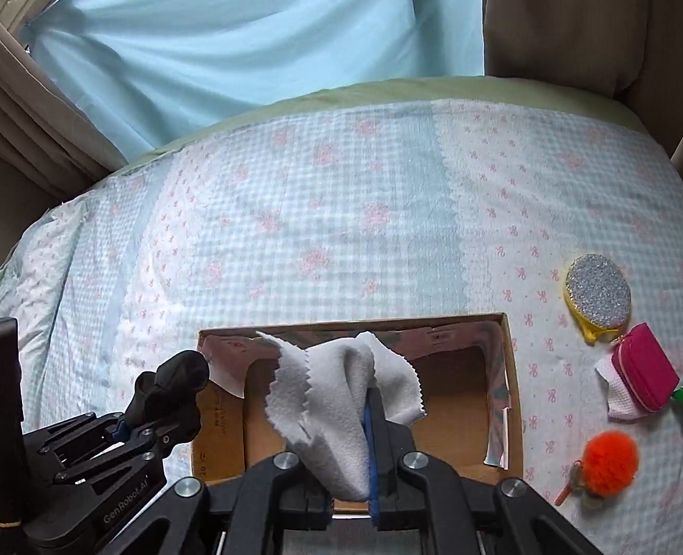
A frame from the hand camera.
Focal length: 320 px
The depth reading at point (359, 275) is 0.408 m.
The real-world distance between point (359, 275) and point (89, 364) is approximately 0.572 m.
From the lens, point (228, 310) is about 0.440 m away.
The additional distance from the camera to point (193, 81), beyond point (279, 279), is 0.322 m.
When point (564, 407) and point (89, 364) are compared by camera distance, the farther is point (89, 364).
